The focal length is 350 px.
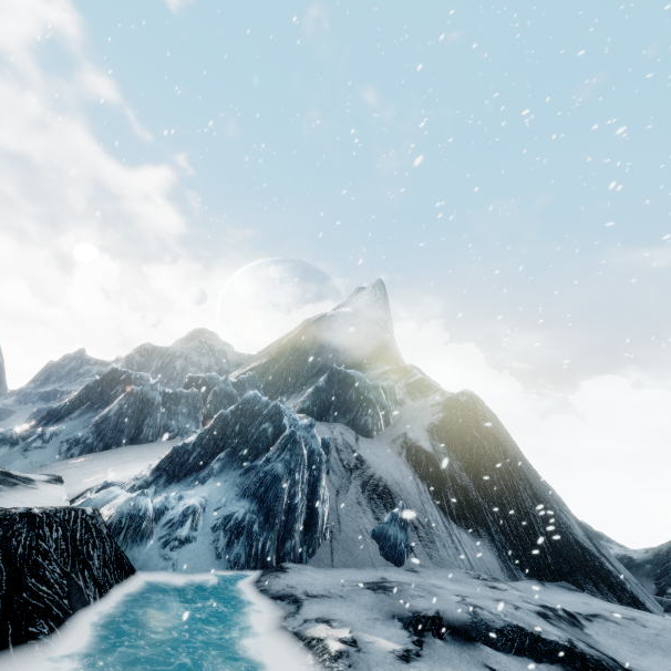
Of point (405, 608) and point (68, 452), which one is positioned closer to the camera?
point (405, 608)

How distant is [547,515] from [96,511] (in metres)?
20.5

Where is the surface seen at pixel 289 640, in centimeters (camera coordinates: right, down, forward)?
(-81, 542, 617)

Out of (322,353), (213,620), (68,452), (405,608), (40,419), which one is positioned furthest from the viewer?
(322,353)

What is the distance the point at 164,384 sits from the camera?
65.1m

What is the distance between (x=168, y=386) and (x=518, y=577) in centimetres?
6269

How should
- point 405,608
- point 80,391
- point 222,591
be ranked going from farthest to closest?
point 80,391
point 222,591
point 405,608

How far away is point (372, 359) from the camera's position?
3769cm

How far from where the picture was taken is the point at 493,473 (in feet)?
64.2

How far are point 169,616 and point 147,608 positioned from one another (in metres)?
0.49

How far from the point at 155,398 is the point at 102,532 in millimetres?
18697

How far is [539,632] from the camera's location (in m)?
7.46

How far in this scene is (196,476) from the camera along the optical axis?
42.0 ft

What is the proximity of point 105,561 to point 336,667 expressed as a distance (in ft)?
16.1

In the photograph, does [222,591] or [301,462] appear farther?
[301,462]

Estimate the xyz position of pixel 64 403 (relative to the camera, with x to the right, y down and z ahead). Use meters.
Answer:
(-17.47, 4.54, 22.64)

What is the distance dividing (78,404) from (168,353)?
5172 centimetres

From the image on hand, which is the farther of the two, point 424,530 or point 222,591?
point 424,530

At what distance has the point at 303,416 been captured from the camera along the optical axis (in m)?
20.9

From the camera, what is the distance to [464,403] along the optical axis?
2384 cm

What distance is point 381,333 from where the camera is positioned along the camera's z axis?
43.1m

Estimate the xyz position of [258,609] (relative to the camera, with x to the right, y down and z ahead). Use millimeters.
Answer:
(-1649, 5916, 7495)

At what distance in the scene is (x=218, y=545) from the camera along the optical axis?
10.0 meters
